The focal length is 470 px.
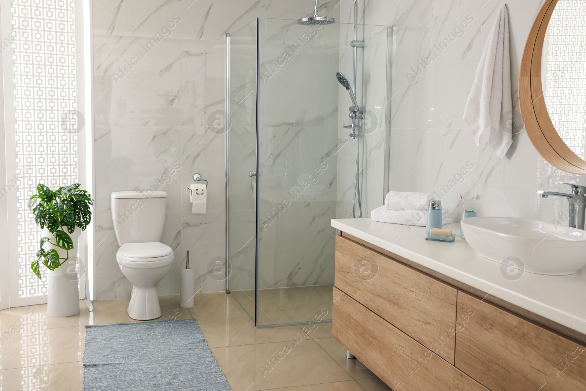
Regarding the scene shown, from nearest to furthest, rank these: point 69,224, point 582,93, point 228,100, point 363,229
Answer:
1. point 582,93
2. point 363,229
3. point 69,224
4. point 228,100

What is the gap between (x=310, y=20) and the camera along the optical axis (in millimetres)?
2758

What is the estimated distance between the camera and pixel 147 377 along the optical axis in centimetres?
229

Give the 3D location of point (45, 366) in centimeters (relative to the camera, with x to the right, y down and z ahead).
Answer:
(-126, 87, 238)

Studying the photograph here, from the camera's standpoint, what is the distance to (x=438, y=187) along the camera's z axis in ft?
8.30

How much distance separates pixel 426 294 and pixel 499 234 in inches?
15.6

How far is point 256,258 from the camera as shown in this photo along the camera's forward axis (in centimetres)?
295

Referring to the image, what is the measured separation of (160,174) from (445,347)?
8.11ft

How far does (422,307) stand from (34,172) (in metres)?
2.80

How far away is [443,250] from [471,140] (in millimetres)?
727

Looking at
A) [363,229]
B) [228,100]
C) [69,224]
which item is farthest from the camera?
[228,100]

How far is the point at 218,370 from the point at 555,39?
2125 mm

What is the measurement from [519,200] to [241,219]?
1.87m

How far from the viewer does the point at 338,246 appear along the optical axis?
241 cm

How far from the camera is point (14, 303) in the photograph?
10.7ft

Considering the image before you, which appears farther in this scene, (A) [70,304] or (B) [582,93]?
(A) [70,304]

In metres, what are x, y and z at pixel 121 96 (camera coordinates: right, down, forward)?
(-1.22, -0.70, 3.32)

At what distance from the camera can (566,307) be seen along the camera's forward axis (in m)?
1.19

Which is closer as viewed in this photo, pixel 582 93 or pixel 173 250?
pixel 582 93

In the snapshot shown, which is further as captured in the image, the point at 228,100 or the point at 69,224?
the point at 228,100

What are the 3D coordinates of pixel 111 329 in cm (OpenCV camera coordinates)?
(-112, 82, 288)

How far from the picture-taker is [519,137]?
79.0 inches

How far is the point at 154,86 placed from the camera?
338 centimetres
